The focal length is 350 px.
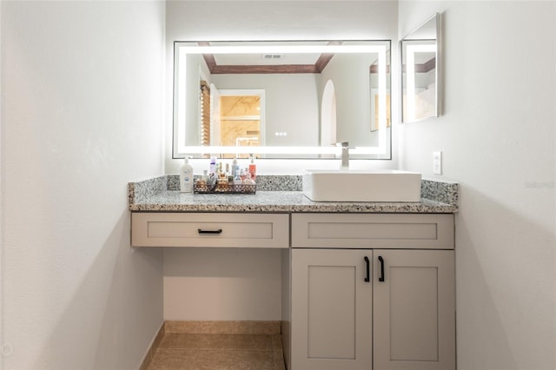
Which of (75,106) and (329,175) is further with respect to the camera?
(329,175)

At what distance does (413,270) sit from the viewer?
1.53 m

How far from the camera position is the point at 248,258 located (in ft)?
7.04

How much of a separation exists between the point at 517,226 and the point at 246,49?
1713mm

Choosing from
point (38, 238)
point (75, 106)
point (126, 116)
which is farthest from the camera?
point (126, 116)

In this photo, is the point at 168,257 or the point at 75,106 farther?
the point at 168,257

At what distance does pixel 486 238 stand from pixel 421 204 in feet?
0.94

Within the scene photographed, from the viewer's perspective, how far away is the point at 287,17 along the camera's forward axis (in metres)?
2.17

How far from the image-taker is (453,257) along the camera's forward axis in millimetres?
1529

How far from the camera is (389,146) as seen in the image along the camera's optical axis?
2.17 meters

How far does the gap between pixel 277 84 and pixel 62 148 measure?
1452mm

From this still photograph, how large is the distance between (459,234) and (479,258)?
155 millimetres

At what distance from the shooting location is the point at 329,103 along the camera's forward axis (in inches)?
86.4

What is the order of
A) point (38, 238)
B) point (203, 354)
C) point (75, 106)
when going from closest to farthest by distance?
1. point (38, 238)
2. point (75, 106)
3. point (203, 354)

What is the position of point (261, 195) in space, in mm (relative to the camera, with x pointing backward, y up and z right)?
(-1886, -59, -91)

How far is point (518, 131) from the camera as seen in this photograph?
1.15 m

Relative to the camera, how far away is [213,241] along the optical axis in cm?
155

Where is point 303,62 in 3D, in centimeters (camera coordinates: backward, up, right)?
(-219, 77, 16)

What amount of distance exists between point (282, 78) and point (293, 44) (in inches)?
8.3

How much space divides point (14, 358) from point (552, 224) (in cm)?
147

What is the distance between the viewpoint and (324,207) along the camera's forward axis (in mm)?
1512

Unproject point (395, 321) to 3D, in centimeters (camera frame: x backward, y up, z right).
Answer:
(-153, -60, 52)
